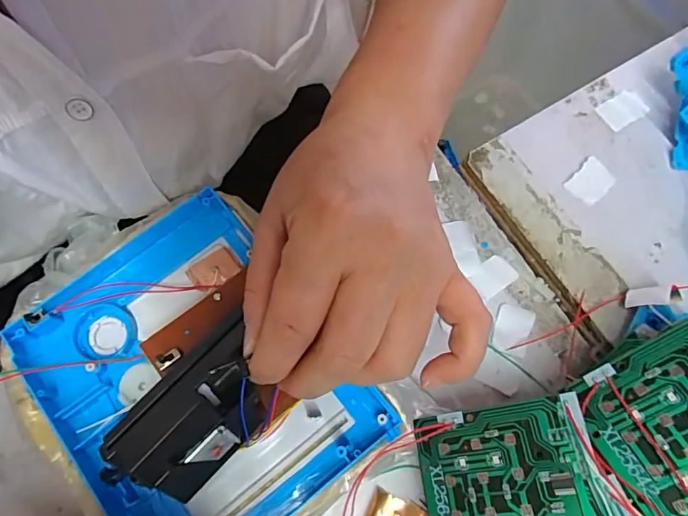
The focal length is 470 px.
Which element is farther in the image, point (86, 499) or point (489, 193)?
point (489, 193)

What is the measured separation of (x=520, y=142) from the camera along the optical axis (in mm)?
303

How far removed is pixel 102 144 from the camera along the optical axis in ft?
0.743

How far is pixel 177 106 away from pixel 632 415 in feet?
0.827

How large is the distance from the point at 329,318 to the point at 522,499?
0.116 metres

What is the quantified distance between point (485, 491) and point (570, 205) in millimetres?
176

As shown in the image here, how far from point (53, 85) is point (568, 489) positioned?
272 mm

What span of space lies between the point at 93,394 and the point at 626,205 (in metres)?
0.320

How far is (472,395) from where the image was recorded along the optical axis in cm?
26.3

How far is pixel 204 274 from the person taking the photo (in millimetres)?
257

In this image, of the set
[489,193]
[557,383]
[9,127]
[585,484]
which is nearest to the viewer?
[585,484]

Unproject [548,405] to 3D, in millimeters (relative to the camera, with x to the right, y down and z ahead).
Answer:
(89, 65, 200)

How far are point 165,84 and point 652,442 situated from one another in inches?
10.46

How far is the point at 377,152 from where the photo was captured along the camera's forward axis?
7.92 inches

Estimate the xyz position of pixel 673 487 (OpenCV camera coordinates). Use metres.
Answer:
(0.130, 0.091, 0.180)

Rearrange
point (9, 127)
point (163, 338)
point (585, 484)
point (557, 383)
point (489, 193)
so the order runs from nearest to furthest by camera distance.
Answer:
point (585, 484) < point (9, 127) < point (163, 338) < point (557, 383) < point (489, 193)

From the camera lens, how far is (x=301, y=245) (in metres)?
0.168

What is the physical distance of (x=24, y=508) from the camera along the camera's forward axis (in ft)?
0.799

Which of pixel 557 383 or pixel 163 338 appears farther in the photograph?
pixel 557 383

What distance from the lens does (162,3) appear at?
0.676 ft

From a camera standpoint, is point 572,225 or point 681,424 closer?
point 681,424

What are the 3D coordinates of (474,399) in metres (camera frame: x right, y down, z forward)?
(0.074, 0.081, 0.262)

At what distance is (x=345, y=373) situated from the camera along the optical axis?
0.173 meters
